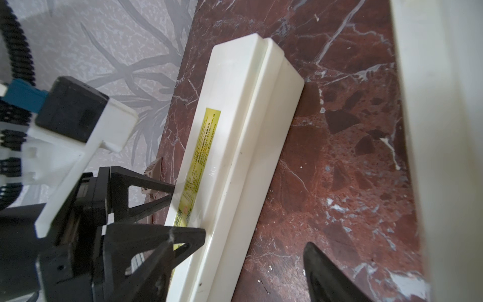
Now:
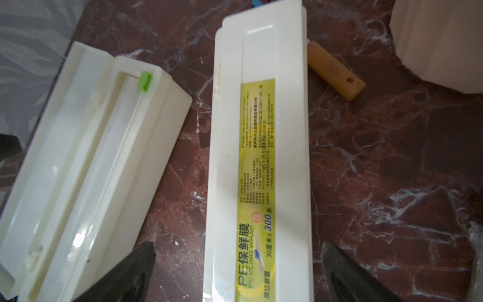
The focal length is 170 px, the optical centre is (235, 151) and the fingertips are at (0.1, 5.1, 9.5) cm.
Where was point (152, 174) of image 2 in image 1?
[264, 173]
